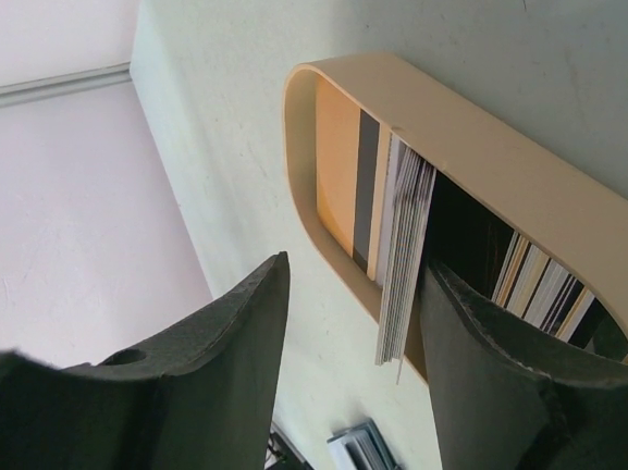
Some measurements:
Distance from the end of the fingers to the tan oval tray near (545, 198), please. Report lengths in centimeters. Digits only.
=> 6
